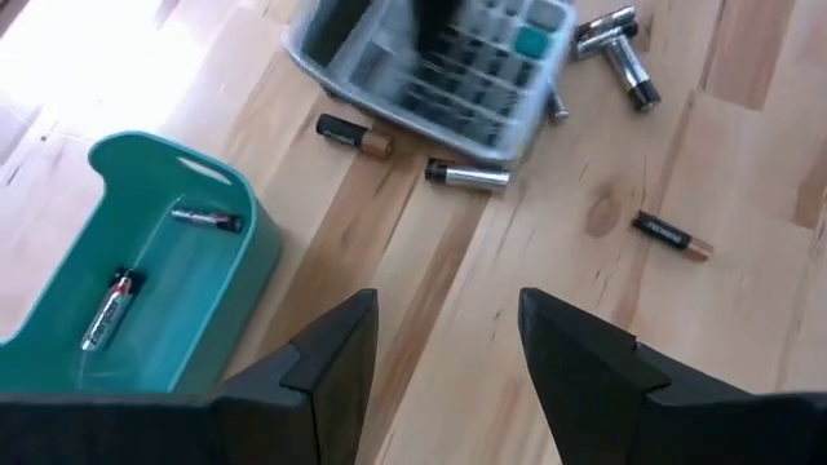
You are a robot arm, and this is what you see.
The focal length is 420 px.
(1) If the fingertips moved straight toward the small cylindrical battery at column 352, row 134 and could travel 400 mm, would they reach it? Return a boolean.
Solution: True
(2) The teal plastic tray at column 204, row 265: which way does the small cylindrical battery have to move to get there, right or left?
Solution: Left
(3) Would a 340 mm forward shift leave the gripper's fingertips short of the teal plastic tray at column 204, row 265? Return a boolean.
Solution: False
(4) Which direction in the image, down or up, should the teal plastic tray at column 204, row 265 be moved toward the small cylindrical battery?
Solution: Up
